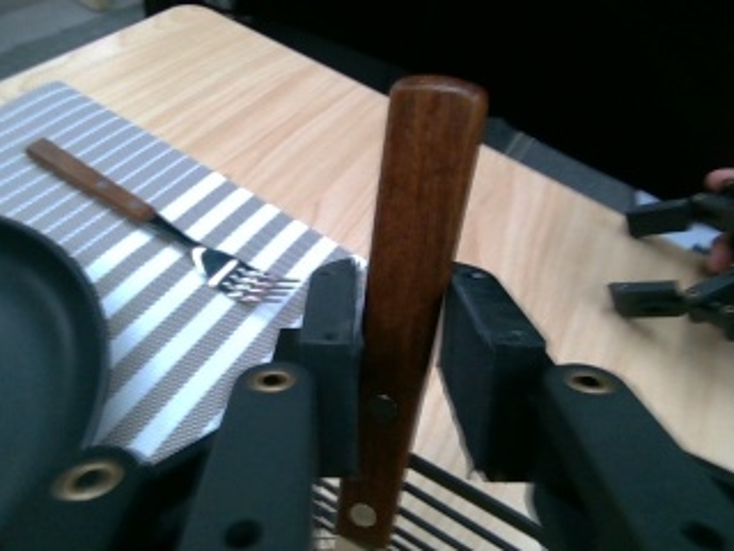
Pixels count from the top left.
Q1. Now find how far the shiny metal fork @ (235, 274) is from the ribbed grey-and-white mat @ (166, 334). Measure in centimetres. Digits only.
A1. 5.2

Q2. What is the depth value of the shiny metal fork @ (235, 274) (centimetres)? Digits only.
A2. 28.9

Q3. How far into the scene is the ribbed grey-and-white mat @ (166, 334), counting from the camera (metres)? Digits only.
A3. 0.259

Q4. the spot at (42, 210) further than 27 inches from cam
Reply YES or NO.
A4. NO

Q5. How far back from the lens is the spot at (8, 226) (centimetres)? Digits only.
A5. 24.9

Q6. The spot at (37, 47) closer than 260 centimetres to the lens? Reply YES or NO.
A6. YES

